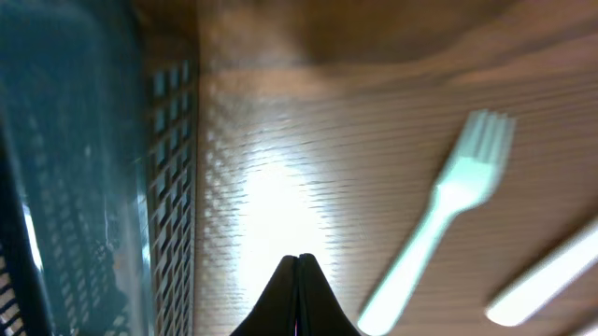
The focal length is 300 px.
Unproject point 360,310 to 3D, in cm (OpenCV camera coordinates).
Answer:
(4.4, 9.9, 20.7)

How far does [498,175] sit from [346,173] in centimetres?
8.3

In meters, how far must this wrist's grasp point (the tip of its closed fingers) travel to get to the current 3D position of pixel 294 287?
0.021

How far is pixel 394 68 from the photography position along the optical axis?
14.5 centimetres

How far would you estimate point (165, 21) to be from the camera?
0.140 meters

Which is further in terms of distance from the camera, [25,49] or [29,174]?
[29,174]

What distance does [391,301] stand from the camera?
0.201 meters

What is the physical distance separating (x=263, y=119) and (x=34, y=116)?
0.384ft

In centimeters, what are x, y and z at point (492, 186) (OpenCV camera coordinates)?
(10.9, 1.1, 16.6)

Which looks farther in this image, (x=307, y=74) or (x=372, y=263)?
(x=372, y=263)

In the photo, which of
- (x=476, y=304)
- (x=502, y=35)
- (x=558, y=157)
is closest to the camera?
(x=502, y=35)

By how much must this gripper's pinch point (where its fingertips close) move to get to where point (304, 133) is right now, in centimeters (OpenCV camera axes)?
(0.4, -5.2, 6.4)

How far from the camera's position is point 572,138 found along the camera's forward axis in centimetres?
15.5

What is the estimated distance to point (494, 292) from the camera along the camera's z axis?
197 mm

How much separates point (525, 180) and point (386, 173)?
3.03 inches

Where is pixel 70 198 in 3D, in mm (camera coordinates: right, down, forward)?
(-128, 18, 171)

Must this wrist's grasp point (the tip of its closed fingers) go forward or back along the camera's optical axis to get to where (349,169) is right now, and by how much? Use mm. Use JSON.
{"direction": "forward", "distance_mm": 71}

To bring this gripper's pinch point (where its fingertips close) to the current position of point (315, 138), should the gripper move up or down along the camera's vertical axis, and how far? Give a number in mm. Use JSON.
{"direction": "up", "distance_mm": 50}

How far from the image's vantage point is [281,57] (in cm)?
14.5

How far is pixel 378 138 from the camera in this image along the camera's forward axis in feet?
0.521

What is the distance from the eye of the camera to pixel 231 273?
198 millimetres

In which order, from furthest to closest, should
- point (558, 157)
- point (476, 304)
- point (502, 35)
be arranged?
1. point (476, 304)
2. point (558, 157)
3. point (502, 35)

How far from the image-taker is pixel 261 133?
160 mm

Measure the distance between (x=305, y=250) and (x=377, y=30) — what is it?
129 mm

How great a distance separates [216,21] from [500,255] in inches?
8.21

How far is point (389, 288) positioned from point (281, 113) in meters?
0.134
